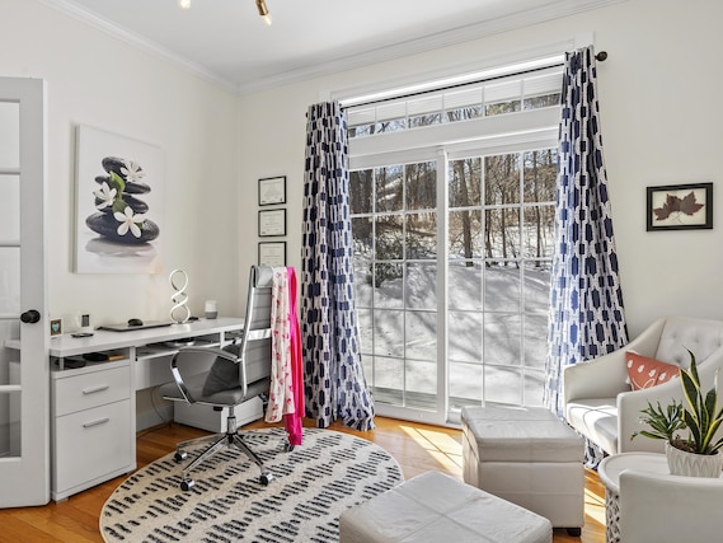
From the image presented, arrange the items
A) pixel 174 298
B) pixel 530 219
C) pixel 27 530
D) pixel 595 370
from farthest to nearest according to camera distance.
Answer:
pixel 174 298, pixel 530 219, pixel 595 370, pixel 27 530

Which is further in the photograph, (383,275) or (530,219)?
(383,275)

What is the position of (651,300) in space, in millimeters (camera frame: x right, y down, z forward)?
(1809, 182, 2780)

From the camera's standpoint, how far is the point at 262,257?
4257 mm

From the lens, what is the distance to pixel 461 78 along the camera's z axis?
339 centimetres

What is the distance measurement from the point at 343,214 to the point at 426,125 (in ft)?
3.15

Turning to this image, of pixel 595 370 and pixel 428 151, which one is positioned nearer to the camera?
pixel 595 370

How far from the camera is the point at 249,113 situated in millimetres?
4374

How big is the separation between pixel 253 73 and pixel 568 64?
2.66 metres

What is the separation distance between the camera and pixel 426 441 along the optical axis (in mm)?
3241

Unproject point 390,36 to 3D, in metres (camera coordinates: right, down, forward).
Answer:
(0.22, -1.79, 3.45)

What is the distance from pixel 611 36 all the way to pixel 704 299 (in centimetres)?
175

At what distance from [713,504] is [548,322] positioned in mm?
1885

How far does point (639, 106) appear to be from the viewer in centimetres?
280

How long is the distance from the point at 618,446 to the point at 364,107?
306 cm

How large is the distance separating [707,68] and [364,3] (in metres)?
2.14

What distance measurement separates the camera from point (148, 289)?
3617 millimetres

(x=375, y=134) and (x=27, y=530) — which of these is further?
(x=375, y=134)

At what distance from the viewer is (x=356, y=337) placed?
12.1ft

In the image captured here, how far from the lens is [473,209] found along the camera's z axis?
3.42 meters

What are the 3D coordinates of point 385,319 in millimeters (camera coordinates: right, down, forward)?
(205, 408, 3828)

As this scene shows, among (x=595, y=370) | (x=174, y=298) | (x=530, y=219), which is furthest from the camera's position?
(x=174, y=298)

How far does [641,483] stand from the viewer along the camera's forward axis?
1.28 m
